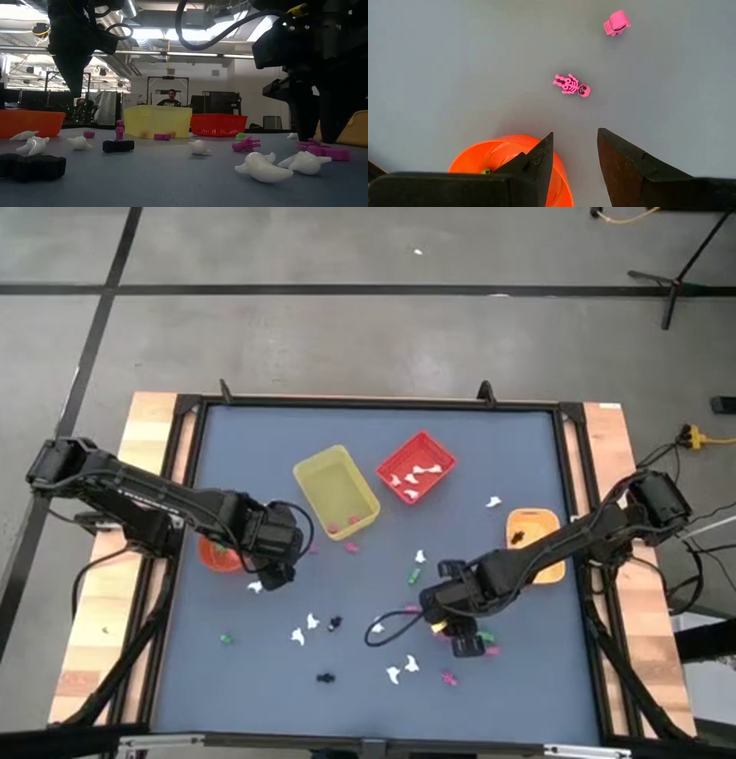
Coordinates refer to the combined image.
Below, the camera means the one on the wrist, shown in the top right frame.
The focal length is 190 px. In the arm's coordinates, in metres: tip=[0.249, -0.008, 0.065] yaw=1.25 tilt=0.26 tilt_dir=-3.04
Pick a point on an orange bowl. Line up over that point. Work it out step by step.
Orange bowl: pixel (503, 154)
Where the gripper would land: (572, 115)
Gap right in the image ≈ -0.074 m
Gap up in the image ≈ -0.045 m
Image right, in the arm's axes = (cos(yaw), sin(yaw)) = (cos(1.25), sin(1.25)) = (0.315, 0.949)
Image up, in the arm's axes = (-sin(yaw), cos(yaw)) = (-0.949, 0.315)
Move = gap right * image right + gap up * image up = -0.074 * (0.315, 0.949) + (-0.045) * (-0.949, 0.315) = (0.019, -0.084) m
Goal = tip + move = (0.249, -0.008) + (0.019, -0.084) = (0.268, -0.092) m
Length of the move = sqrt(0.019^2 + (-0.084)^2) = 0.086 m
Lined up before moving (within 0.02 m)? 0.086 >= 0.02, so no
